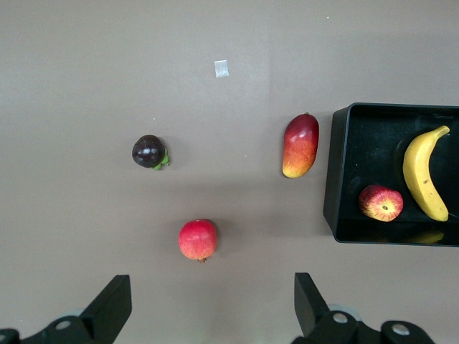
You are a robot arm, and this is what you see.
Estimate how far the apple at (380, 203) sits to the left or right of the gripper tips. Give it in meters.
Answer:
0.283m to the right
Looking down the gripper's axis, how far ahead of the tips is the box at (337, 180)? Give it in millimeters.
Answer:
~321mm
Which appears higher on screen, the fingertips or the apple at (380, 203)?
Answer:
The apple at (380, 203)
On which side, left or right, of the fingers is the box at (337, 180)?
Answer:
Right
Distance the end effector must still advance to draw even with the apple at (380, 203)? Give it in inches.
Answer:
~13.6in
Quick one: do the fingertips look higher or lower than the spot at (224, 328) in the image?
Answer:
Higher
